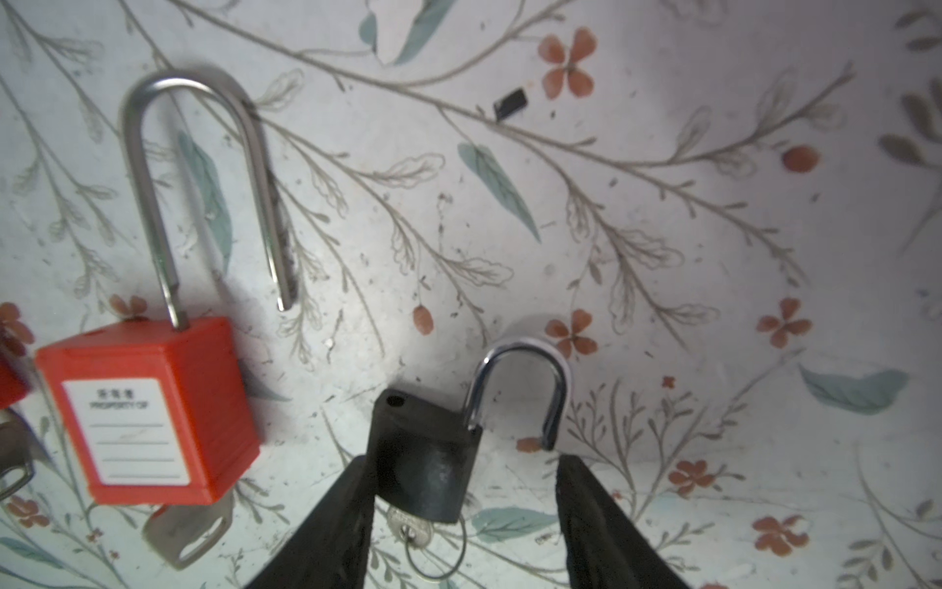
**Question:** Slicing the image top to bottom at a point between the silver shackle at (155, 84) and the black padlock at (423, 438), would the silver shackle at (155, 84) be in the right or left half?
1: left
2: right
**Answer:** 1

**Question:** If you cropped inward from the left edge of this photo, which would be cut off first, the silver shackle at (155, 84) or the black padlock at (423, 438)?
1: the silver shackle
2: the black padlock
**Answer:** 1

